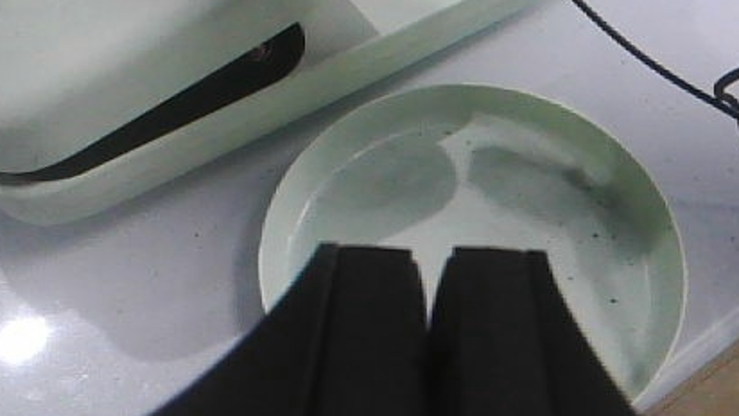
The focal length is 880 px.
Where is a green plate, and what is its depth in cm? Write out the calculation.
Pixel: (429, 169)
Edge pixels: (288, 172), (684, 272)
Size in the image = sqrt((684 - 288)^2 + (272 - 172)^2) = 408 px
True size ≈ 18.2 cm
Depth = focal length * true size / size in the image = 880 * 18.2 / 408 = 39.3 cm
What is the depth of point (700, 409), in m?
1.12
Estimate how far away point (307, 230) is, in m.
0.40
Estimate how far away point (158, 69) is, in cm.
34.2
